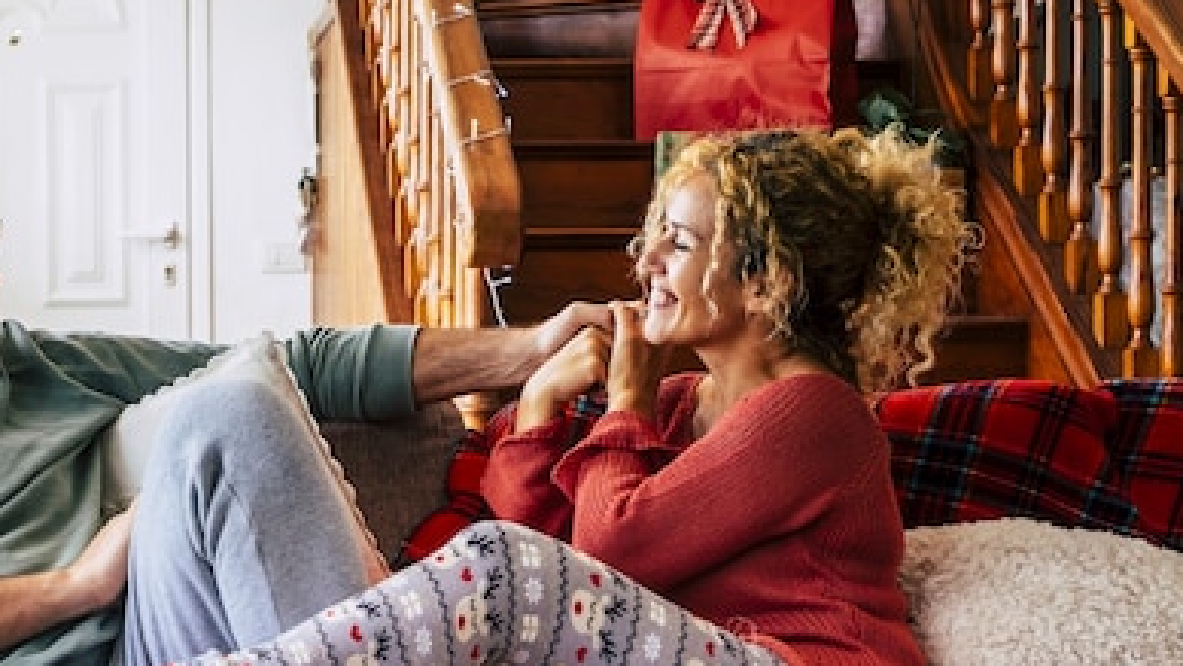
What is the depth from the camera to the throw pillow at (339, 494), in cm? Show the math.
Edges: (102, 499), (357, 499)
Physical size parallel to the image plane: about 29.1 cm
Apparent size = 357 - 102 = 255 px
Focal length: about 2450 px
Distance from the camera = focal length * physical size / apparent size = 2450 * 29.1 / 255 = 279.6 cm
